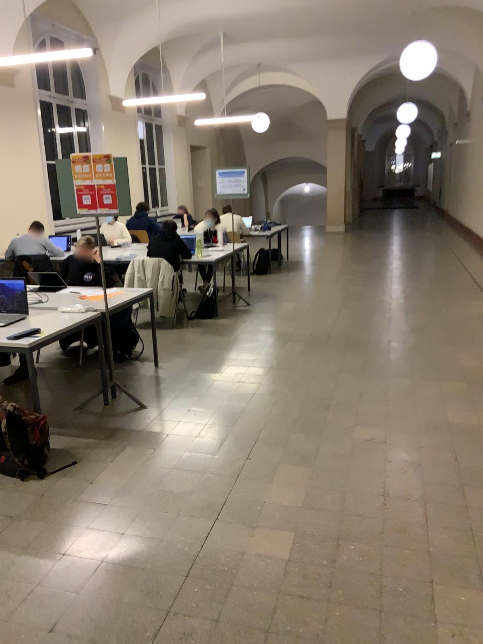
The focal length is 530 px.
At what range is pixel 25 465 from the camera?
3.10 m

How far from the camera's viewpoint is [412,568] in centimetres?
228

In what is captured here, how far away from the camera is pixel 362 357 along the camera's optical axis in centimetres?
492

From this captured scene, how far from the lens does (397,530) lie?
8.27 feet

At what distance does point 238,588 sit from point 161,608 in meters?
0.32

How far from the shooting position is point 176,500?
2805 mm

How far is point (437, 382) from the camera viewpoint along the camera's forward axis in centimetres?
432

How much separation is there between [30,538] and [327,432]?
1.88m

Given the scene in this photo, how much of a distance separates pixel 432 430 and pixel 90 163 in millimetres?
2968

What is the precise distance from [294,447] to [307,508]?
0.64 metres

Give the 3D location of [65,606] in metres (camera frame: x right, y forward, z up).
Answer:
(-0.70, 2.12, -1.16)

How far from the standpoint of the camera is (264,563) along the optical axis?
2.33 metres

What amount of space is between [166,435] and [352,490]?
1315mm

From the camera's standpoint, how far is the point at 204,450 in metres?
3.35

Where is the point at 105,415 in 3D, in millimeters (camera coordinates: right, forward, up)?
(-985, 3895, -732)

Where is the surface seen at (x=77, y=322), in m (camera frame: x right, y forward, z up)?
(-1.13, 3.70, -0.05)

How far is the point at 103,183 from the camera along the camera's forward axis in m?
3.80

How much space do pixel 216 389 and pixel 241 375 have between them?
371mm

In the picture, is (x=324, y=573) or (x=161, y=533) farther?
(x=161, y=533)
